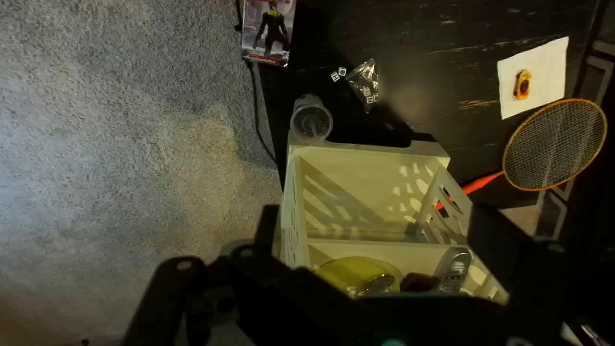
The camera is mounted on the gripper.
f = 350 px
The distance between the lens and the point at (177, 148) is 1.38 meters.
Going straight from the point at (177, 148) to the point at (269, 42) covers 0.76 meters.
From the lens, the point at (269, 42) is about 0.78 meters away.
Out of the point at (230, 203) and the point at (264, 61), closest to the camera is the point at (264, 61).
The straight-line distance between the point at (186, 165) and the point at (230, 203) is 0.26 meters.
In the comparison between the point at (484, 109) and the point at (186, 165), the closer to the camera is the point at (484, 109).
